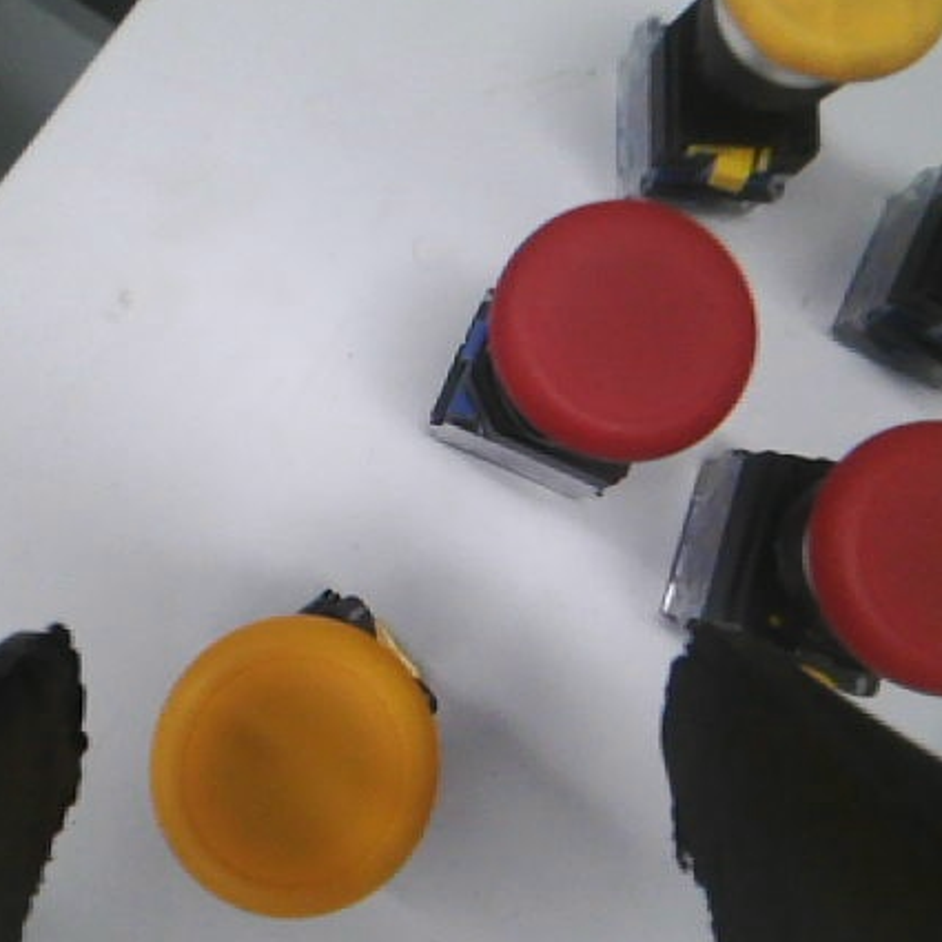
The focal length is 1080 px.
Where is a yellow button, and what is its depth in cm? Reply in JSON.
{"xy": [295, 754], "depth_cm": 14.2}
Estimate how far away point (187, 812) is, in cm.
14.0
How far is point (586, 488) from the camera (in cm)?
20.7
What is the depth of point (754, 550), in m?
0.189
